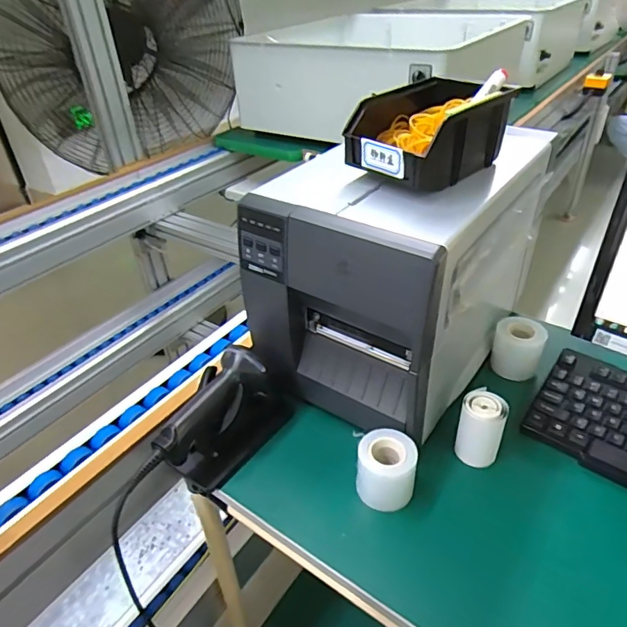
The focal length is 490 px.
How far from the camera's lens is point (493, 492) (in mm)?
532

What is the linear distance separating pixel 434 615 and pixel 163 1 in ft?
5.47

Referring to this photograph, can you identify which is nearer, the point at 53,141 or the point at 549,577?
the point at 549,577

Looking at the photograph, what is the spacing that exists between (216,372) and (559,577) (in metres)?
0.40

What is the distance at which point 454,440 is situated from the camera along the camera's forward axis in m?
0.57

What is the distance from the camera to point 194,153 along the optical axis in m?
1.46

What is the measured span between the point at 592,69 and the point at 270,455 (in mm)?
1934

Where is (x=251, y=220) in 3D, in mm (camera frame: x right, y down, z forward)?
(-65, -97, 520)

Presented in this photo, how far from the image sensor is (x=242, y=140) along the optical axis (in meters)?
1.51

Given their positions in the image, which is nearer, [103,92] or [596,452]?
[596,452]

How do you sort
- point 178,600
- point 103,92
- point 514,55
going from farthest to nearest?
point 514,55 → point 103,92 → point 178,600

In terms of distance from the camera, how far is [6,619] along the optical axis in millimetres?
458

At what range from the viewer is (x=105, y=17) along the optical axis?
111.3cm

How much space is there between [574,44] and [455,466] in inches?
79.25

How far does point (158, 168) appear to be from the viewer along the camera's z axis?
132.8 cm

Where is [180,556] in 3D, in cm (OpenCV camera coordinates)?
(-21.7, 39.7, 80.8)

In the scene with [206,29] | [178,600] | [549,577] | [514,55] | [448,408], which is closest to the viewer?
[549,577]

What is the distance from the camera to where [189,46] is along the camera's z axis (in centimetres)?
159.5

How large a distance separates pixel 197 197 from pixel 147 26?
0.59 metres

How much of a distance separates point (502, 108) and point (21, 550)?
24.91 inches

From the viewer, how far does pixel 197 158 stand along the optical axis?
1.43 metres

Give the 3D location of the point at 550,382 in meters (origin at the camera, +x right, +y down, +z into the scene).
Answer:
(0.293, 0.086, 0.613)

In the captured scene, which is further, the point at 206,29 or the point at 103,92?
the point at 206,29
